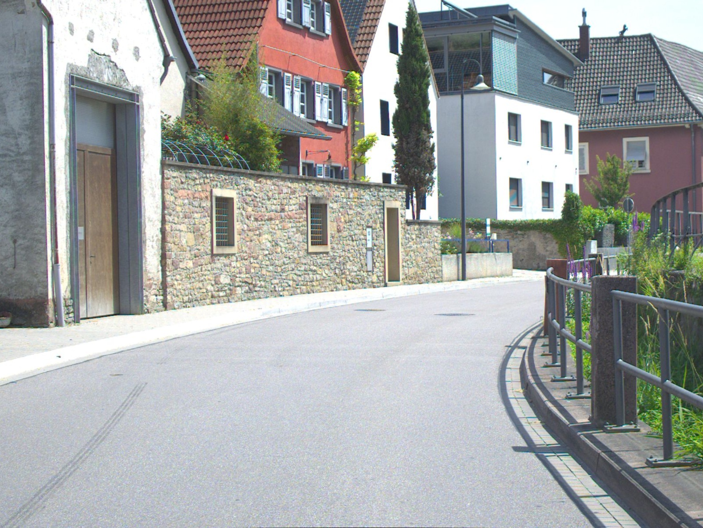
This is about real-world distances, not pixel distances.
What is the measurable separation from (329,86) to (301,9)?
9.24 feet

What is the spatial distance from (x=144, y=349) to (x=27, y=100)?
5524 mm

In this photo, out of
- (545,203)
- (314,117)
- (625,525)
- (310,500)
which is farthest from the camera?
(545,203)

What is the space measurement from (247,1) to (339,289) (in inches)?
352

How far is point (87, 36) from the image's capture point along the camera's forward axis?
2571 cm

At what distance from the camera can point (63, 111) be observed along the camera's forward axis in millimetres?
24526

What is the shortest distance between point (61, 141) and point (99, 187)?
275cm

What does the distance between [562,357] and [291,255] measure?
18.2 m

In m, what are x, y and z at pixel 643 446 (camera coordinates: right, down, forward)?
(2.01, 1.25, 10.35)

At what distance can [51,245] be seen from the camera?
2439 cm

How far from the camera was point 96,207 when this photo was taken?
88.6ft

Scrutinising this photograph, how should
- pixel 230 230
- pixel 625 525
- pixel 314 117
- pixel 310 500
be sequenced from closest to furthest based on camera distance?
pixel 625 525, pixel 310 500, pixel 230 230, pixel 314 117

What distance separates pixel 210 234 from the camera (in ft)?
103

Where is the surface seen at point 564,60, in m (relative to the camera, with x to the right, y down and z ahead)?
(10.13, -9.59, 71.46)

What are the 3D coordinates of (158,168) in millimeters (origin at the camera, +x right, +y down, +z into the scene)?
(-3729, -1830, 29108)

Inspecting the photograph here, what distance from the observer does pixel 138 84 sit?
92.3ft

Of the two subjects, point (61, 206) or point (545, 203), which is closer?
point (61, 206)

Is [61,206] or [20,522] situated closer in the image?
[20,522]

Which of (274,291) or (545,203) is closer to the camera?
(274,291)

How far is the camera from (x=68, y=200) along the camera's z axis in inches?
969

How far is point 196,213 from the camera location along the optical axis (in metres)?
30.8

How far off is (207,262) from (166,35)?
4.79 metres

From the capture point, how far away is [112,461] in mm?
10507
